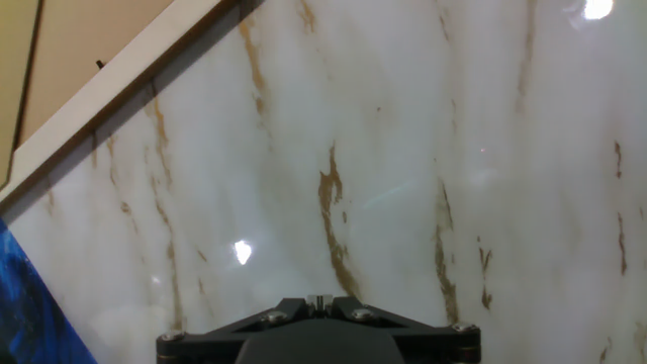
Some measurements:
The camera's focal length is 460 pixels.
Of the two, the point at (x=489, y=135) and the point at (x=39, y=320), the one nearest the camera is the point at (x=489, y=135).
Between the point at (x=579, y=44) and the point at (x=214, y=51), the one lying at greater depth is the point at (x=214, y=51).
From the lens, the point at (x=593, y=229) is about 0.29m away.
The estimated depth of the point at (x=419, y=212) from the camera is 0.31m.
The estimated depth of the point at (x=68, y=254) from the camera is 0.39m.
